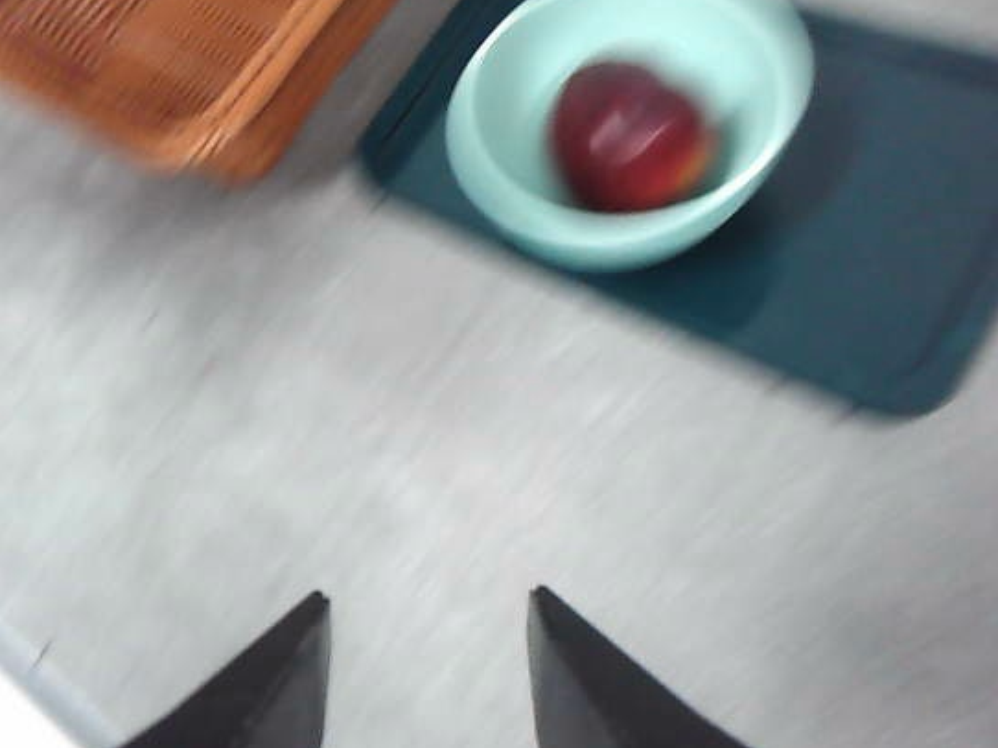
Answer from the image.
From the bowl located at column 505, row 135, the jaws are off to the left as seen in the photo.
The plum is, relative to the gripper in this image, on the right.
